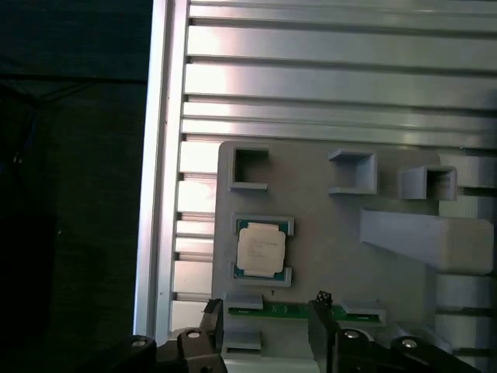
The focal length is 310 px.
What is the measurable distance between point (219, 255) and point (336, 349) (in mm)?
199

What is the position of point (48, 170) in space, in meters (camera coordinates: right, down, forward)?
(-0.753, -0.073, 1.153)

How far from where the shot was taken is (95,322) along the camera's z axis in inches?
44.37

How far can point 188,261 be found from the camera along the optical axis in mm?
307

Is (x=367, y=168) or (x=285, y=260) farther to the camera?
(x=285, y=260)

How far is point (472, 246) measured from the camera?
15.8cm

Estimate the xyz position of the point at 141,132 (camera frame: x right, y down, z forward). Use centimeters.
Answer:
(-39.4, -21.7, 114.2)

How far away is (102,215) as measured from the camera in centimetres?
114.0

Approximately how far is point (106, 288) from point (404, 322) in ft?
3.592

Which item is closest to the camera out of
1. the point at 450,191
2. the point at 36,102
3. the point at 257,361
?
the point at 450,191

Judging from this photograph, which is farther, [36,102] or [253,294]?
[36,102]

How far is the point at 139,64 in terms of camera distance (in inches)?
45.18

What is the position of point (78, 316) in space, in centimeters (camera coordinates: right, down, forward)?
(-62.7, 46.5, 113.1)

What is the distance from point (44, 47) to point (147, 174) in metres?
1.218

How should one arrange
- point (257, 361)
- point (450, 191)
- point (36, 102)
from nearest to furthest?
point (450, 191), point (257, 361), point (36, 102)

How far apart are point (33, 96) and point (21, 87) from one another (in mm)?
75

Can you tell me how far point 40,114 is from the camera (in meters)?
1.160

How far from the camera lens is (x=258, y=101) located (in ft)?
1.019

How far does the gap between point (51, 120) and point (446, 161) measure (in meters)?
1.298

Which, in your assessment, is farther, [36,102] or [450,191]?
[36,102]

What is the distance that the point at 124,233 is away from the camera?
1.132 metres

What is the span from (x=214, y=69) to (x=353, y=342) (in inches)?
10.93

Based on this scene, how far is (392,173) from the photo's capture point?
30.0cm
